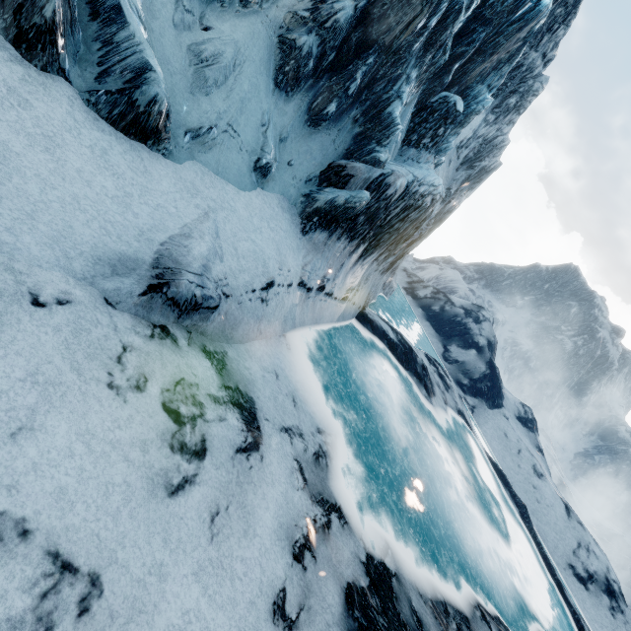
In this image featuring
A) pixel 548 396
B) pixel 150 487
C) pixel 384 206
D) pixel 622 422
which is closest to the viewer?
pixel 150 487

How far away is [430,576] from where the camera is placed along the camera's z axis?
8352 millimetres

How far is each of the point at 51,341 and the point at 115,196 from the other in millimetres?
2526

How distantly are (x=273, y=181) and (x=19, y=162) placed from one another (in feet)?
17.6

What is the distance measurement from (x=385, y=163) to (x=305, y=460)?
861 cm

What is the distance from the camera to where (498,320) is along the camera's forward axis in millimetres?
65125

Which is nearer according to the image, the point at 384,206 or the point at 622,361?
the point at 384,206

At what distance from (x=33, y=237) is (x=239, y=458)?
4.00 meters

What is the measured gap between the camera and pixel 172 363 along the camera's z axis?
4656 millimetres

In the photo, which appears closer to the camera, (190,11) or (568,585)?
(190,11)

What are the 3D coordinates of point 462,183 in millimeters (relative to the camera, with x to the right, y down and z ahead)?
(10264, -9165, 21969)

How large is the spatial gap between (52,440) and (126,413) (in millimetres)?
750

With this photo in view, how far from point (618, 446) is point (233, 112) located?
9681cm

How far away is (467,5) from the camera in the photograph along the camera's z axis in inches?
342

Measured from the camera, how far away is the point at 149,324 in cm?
470

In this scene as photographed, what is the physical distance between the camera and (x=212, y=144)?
22.0 ft

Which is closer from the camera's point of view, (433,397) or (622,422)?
(433,397)

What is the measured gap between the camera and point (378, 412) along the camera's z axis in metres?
12.0

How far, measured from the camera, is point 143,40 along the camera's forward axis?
491 centimetres

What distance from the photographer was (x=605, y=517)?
61.2 m

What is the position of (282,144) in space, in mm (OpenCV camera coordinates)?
(-869, -4498, 8297)

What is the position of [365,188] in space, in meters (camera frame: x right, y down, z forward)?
(1.53, -3.89, 9.69)

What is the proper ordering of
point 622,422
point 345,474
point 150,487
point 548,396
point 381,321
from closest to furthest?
1. point 150,487
2. point 345,474
3. point 381,321
4. point 548,396
5. point 622,422
